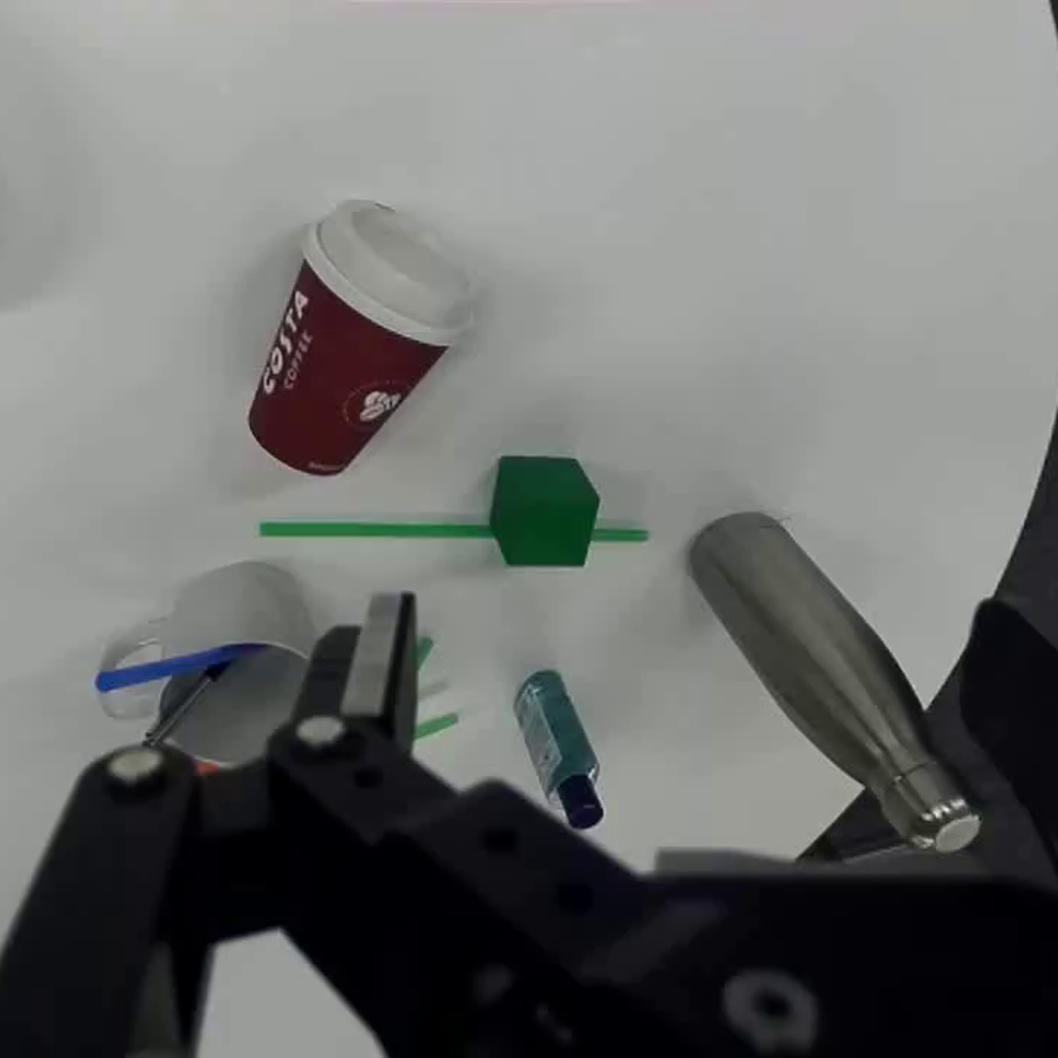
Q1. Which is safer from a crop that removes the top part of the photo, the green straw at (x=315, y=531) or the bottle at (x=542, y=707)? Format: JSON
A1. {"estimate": "the bottle"}

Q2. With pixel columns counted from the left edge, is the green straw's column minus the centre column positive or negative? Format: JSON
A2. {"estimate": "negative"}

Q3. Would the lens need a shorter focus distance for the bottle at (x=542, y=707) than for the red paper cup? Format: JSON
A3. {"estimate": "no"}

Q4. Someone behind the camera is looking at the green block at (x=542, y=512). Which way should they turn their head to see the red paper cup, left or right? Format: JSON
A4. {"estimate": "left"}

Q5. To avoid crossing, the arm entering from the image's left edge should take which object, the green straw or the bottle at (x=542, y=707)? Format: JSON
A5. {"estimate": "the green straw"}

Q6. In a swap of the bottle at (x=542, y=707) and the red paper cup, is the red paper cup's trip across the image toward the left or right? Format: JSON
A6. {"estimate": "right"}

